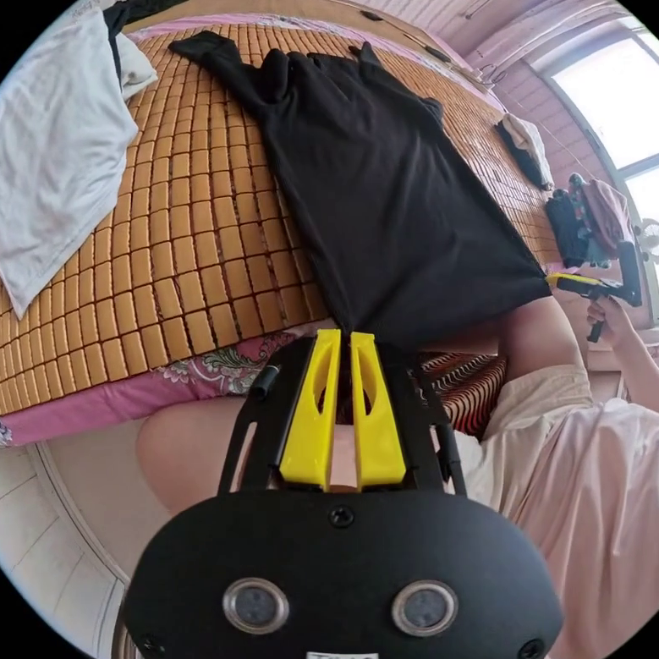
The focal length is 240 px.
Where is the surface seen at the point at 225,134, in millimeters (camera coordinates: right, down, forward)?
(-159, -282, 262)

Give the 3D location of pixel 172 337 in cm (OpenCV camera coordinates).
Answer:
(-16.9, 0.8, 22.7)

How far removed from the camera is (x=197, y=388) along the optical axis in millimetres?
250

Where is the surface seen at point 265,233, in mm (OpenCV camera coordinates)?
(-79, -115, 270)

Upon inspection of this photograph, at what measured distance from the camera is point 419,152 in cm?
38.8

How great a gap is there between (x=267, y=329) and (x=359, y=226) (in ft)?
0.618

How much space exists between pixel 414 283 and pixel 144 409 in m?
0.391

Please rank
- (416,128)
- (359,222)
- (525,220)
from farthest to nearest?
(525,220) > (416,128) > (359,222)

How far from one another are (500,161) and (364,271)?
783mm

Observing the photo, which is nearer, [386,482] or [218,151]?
[386,482]

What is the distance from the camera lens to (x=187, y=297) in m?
0.235

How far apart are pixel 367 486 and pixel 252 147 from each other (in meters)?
0.390

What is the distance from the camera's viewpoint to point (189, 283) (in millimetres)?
238

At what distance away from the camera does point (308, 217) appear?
11.16 inches

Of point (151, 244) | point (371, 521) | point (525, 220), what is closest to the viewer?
point (371, 521)

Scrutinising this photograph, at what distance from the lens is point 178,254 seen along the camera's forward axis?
0.772 ft

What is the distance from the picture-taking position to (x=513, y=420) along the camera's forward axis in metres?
0.309

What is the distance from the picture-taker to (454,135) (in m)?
0.477

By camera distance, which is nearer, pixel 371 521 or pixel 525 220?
pixel 371 521

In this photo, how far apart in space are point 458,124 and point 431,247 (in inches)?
22.90

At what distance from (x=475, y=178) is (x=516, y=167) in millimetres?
526

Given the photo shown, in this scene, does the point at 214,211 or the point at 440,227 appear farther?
the point at 440,227

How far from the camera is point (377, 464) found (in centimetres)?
6.3
